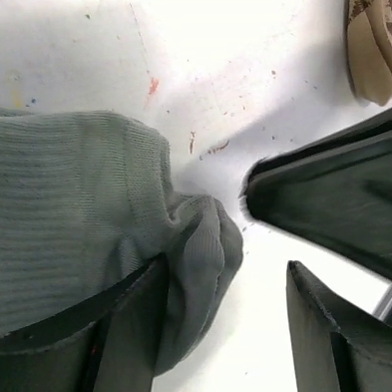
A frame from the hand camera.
Q: How far off is the grey sock at (44, 228) from whoever took this picture in m?
A: 0.116 m
Q: From the jaws, how far left or right is the grey sock at (44, 228) in m?
A: left by 0.053 m
